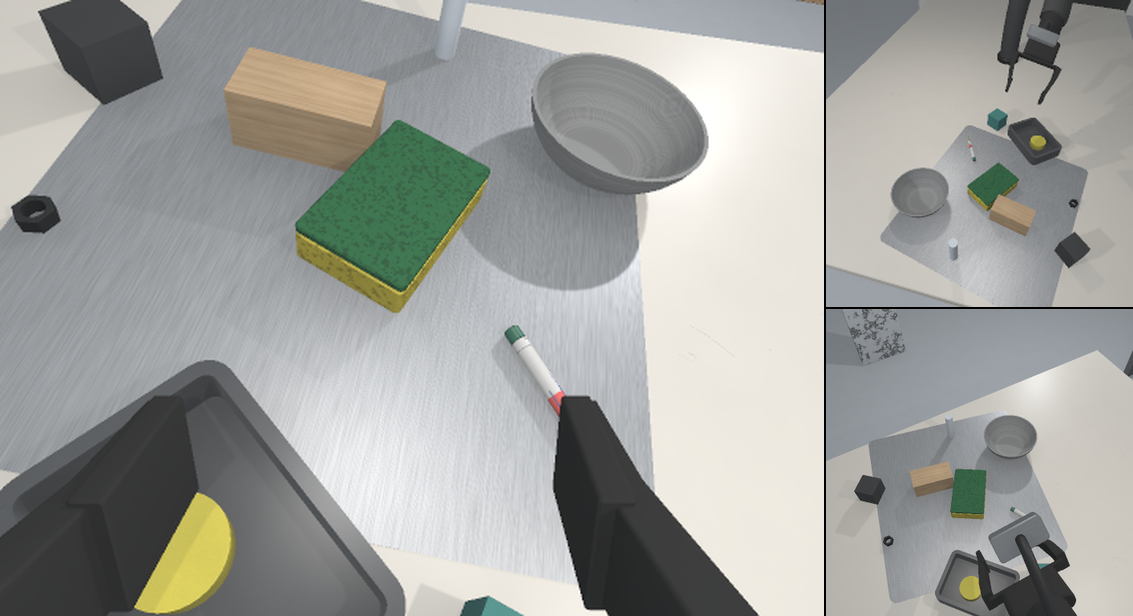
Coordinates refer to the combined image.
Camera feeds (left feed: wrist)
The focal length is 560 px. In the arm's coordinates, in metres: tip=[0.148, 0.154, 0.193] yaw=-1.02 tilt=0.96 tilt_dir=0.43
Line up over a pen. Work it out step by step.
Pen: pixel (534, 366)
Going straight down, the gripper lands at: (348, 532)
Gap right in the picture: about 0.099 m
Gap up in the picture: about 0.091 m
Picture right, in the arm's axes = (cos(yaw), sin(yaw)) = (cos(-1.02), sin(-1.02)) = (0.523, -0.852)
Picture up, in the arm's axes = (-sin(yaw), cos(yaw)) = (0.852, 0.523)
Move = gap right * picture right + gap up * picture up = 0.099 * (0.523, -0.852) + 0.091 * (0.852, 0.523) = (0.129, -0.037) m
Goal = tip + move = (0.148, 0.154) + (0.129, -0.037) = (0.277, 0.117) m
Distance to move = sqrt(0.129^2 + (-0.037)^2) = 0.134 m
Lined up before the move (within 0.02 m)? 0.134 >= 0.02, so no
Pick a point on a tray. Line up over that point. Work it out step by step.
Tray: pixel (270, 582)
Going straight down, the gripper lands at: (348, 532)
Gap right in the picture: about -0.032 m
Gap up in the picture: about -0.017 m
Picture right, in the arm's axes = (cos(yaw), sin(yaw)) = (cos(-1.02), sin(-1.02)) = (0.523, -0.852)
Picture up, in the arm's axes = (-sin(yaw), cos(yaw)) = (0.852, 0.523)
Move = gap right * picture right + gap up * picture up = -0.032 * (0.523, -0.852) + (-0.017) * (0.852, 0.523) = (-0.031, 0.018) m
Goal = tip + move = (0.148, 0.154) + (-0.031, 0.018) = (0.117, 0.172) m
Distance to move = sqrt((-0.031)^2 + 0.018^2) = 0.036 m
Lined up before the move (within 0.02 m)? 0.036 >= 0.02, so no
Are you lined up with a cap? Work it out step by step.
Cap: pixel (192, 561)
Going straight down, the gripper lands at: (348, 532)
Gap right in the picture: about -0.062 m
Gap up in the picture: about -0.011 m
Picture right, in the arm's axes = (cos(yaw), sin(yaw)) = (cos(-1.02), sin(-1.02)) = (0.523, -0.852)
Picture up, in the arm's axes = (-sin(yaw), cos(yaw)) = (0.852, 0.523)
Move = gap right * picture right + gap up * picture up = -0.062 * (0.523, -0.852) + (-0.011) * (0.852, 0.523) = (-0.042, 0.047) m
Goal = tip + move = (0.148, 0.154) + (-0.042, 0.047) = (0.106, 0.201) m
Distance to move = sqrt((-0.042)^2 + 0.047^2) = 0.063 m
Lined up (within 0.02 m)? 0.063 >= 0.02, so no
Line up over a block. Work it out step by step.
Block: pixel (303, 109)
Going straight down, the gripper lands at: (348, 532)
Gap right in the picture: about -0.050 m
Gap up in the picture: about 0.235 m
Picture right, in the arm's axes = (cos(yaw), sin(yaw)) = (cos(-1.02), sin(-1.02)) = (0.523, -0.852)
Picture up, in the arm's axes = (-sin(yaw), cos(yaw)) = (0.852, 0.523)
Move = gap right * picture right + gap up * picture up = -0.050 * (0.523, -0.852) + 0.235 * (0.852, 0.523) = (0.174, 0.166) m
Goal = tip + move = (0.148, 0.154) + (0.174, 0.166) = (0.322, 0.320) m
Distance to move = sqrt(0.174^2 + 0.166^2) = 0.240 m
Lined up before the move (within 0.02 m)? 0.240 >= 0.02, so no
